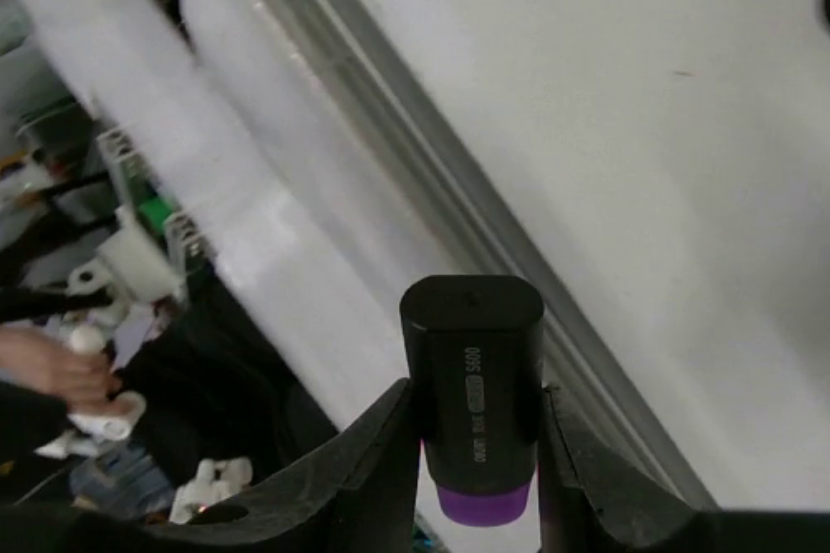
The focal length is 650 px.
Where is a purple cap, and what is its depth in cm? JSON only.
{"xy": [474, 512], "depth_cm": 16.0}
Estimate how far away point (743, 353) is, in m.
0.219
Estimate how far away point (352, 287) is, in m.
0.466
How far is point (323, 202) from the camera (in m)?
0.403
